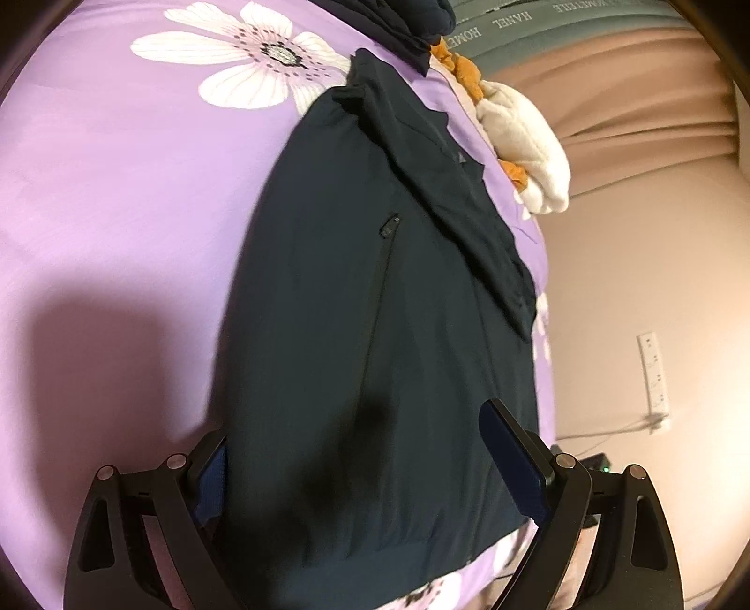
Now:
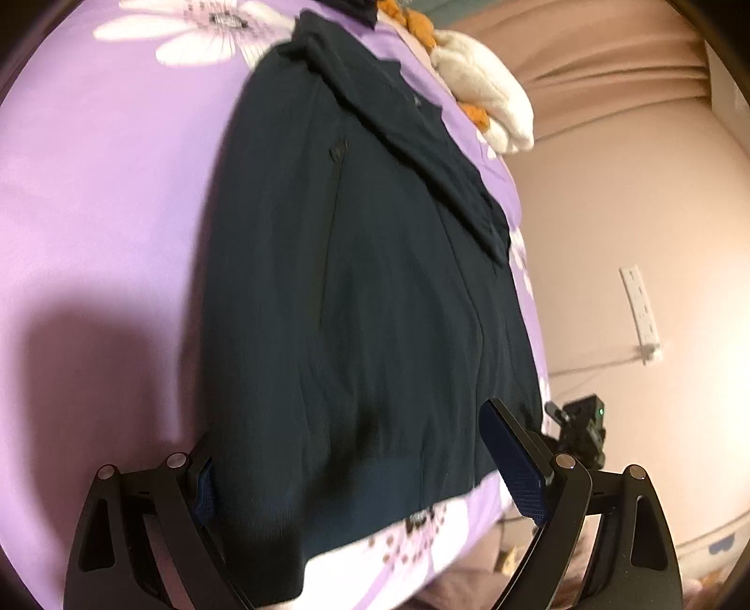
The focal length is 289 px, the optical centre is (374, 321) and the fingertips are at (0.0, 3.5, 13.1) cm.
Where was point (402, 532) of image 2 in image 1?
[402, 604]
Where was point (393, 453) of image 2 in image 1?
[408, 539]
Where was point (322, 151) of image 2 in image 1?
[370, 223]
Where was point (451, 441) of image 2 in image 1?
[457, 526]
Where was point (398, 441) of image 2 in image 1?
[413, 530]
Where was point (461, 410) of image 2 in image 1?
[470, 495]
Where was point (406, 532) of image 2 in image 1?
[405, 604]
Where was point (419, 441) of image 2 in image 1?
[430, 529]
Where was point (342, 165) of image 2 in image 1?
[392, 247]
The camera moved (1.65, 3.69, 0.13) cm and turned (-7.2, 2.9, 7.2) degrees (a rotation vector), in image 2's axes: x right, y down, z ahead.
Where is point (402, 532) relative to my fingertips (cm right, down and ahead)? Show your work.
In image 1: (402, 604)
Lens distortion: too large to triangulate
Depth by eye: about 14.7 cm
Right of the camera: about 1.8 cm
Down from the camera: about 13.4 cm
From the fingertips = (right, down, depth) - fingertips = (1.8, 13.4, 14.7) - (0.0, 3.5, 13.1) = (1.8, 9.9, 1.6) cm
Would closing now pinch that exact spot? no
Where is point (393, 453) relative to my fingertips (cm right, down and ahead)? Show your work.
In image 1: (408, 539)
Lens distortion: too large to triangulate
Depth by eye: about 15.2 cm
Right of the camera: about 1.1 cm
Down from the camera: about 7.5 cm
From the fingertips = (right, down, depth) - fingertips = (1.1, 7.5, 15.2) - (0.0, 3.5, 13.1) = (1.1, 4.0, 2.1) cm
Would closing now pinch that exact spot? no
